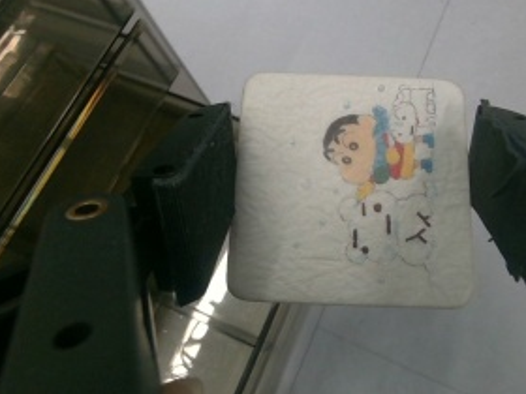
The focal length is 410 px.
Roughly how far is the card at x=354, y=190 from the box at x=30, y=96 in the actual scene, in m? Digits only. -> 0.090
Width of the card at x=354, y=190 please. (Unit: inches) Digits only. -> 2.0
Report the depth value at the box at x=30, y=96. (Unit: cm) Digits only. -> 10.8
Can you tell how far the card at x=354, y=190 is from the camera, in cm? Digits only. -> 8.9
